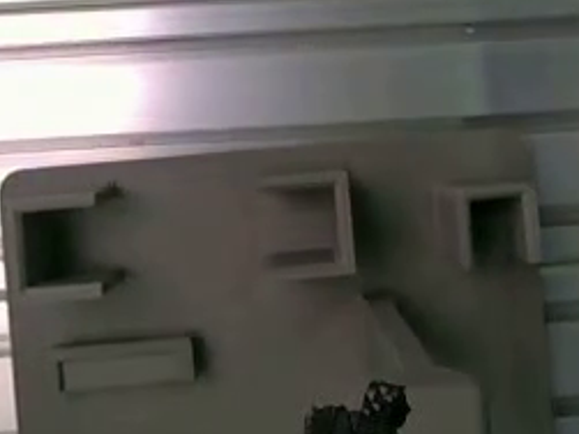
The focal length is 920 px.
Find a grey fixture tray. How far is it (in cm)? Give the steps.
Position in the image: (199, 298)
Edge pixels: (15, 365), (542, 328)
Size in the image = √((542 - 15)² + (365 - 328)²) = 528 px
True size ≈ 21.5 cm
Depth = focal length × true size / size in the image = 920 × 21.5 / 528 = 37.5 cm
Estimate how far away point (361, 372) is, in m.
0.37
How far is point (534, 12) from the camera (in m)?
0.38
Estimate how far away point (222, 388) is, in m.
0.37
